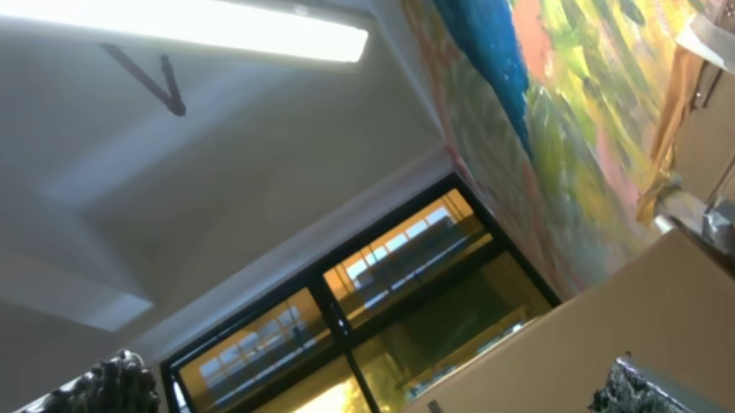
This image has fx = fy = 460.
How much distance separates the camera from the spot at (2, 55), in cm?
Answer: 205.7
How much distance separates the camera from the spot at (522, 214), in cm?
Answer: 226.8
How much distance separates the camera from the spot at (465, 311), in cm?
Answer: 300.1
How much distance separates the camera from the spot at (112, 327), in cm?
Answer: 318.8
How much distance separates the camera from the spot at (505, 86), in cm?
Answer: 151.9
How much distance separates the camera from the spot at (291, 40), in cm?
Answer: 160.8
